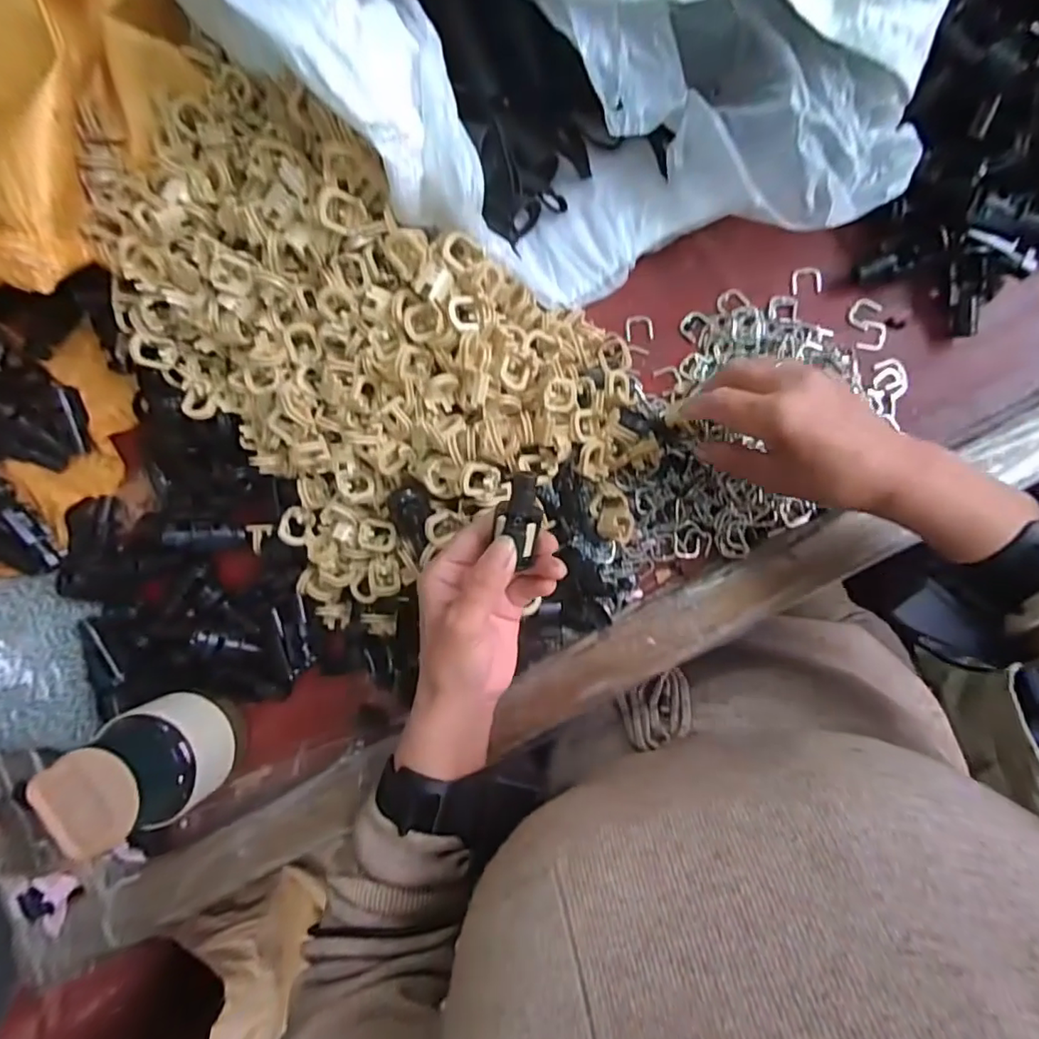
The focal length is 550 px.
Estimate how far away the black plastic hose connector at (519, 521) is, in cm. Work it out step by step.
Opposite edges: (524, 472), (517, 570)
Real size ≈ 5.3 cm
Size in the image = √((524 - 517)² + (570 - 472)²) = 98 px
Distance from the camera = focal length · real size / size in the image = 550 · 5.3 / 98 = 29.7 cm
